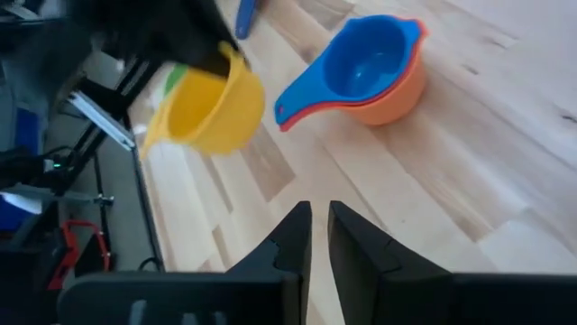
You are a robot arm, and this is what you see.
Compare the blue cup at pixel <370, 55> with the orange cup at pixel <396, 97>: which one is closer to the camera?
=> orange cup
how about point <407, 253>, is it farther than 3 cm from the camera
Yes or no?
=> yes
